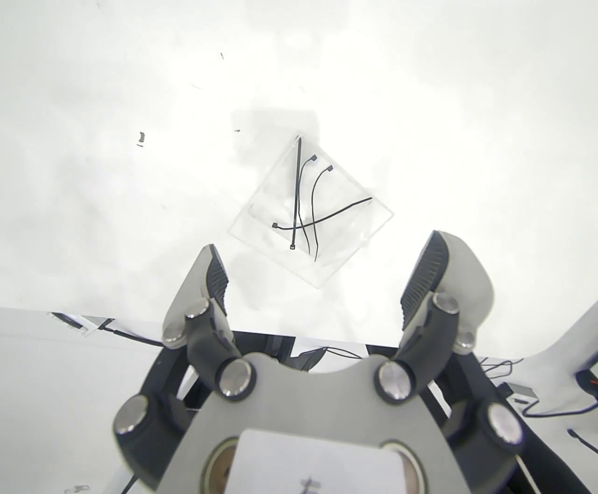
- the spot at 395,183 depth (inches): 7.5
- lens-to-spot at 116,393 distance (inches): 54.7
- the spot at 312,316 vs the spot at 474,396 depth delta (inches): 7.7
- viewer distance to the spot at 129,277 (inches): 8.8
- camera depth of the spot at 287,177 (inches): 7.3
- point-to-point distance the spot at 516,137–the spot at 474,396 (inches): 8.2
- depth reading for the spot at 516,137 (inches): 6.9
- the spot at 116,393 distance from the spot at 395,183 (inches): 85.4
